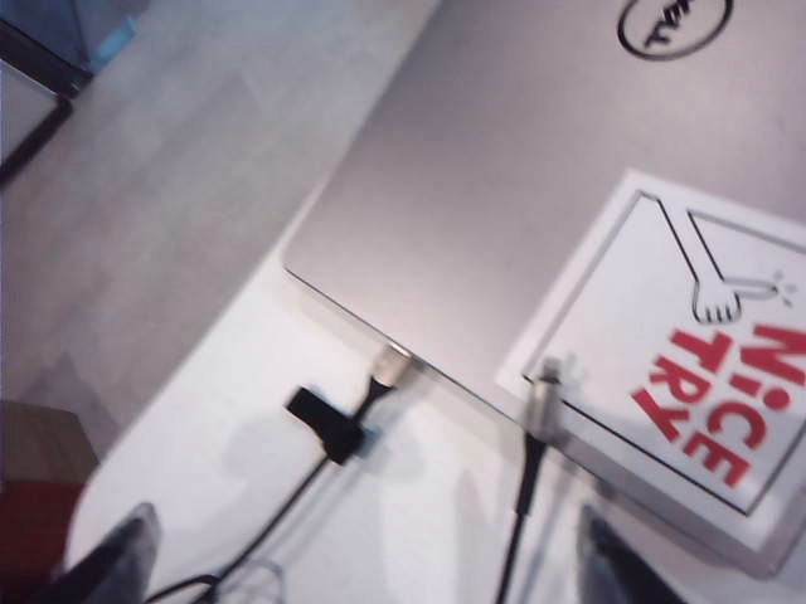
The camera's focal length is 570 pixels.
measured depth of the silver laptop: 21.6 centimetres
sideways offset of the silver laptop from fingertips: 6.7 centimetres to the right
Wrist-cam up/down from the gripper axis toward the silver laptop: up
